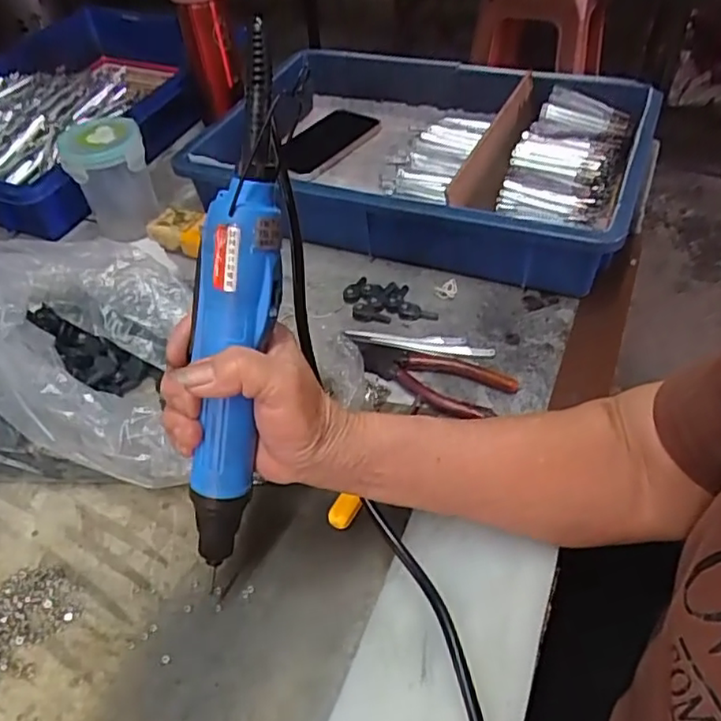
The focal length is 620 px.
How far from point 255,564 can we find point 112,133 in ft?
1.37

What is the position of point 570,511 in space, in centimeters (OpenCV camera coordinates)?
(11.8, 8.5, 34.8)

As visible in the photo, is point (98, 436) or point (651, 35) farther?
point (651, 35)

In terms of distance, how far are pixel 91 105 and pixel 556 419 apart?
0.63 m

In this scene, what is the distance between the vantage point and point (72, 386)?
0.43m

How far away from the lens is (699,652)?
0.856 feet

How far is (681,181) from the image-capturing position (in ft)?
4.70

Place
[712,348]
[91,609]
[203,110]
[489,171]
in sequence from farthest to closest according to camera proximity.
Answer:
[712,348], [203,110], [489,171], [91,609]

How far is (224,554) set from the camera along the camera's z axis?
1.151 ft

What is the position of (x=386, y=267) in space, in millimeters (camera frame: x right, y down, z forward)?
(24, -87, 578)

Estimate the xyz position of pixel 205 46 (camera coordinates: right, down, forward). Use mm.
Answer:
(-167, -338, 666)

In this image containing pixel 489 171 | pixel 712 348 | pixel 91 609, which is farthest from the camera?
pixel 712 348

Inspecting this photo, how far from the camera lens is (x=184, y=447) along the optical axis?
32.3 cm

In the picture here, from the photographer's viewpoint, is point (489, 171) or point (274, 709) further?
point (489, 171)

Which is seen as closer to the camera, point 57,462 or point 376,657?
point 376,657

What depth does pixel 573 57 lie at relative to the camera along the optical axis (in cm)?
135.7

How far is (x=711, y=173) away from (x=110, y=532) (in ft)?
4.91

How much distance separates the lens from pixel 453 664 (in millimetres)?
341

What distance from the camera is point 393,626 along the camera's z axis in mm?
354

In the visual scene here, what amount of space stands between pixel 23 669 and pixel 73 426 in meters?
0.15

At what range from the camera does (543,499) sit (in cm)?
34.4

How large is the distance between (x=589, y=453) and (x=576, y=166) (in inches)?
13.75

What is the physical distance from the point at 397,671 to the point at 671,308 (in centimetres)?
118.3
